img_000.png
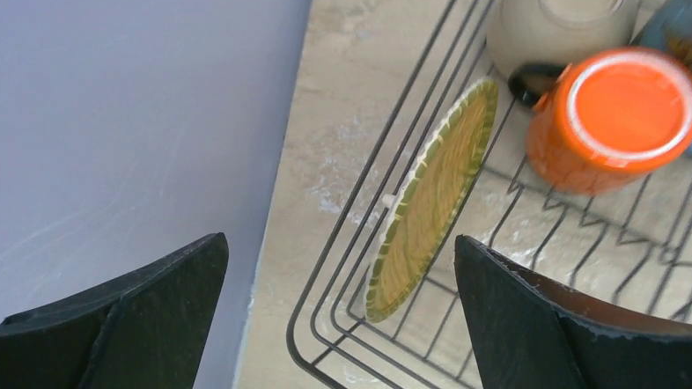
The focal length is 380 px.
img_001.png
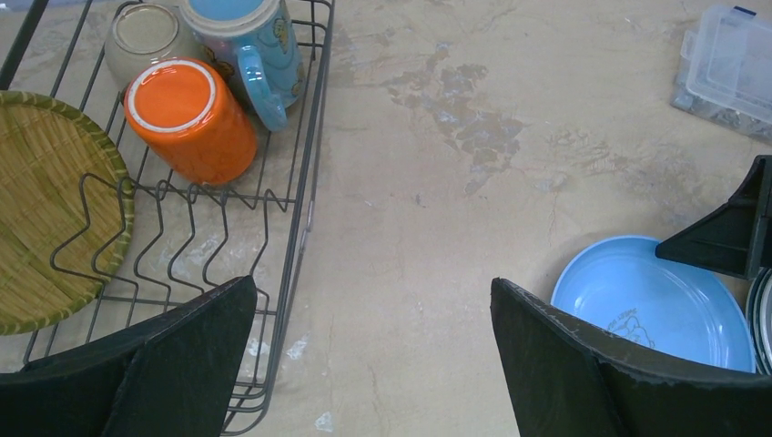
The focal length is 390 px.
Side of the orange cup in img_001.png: left.
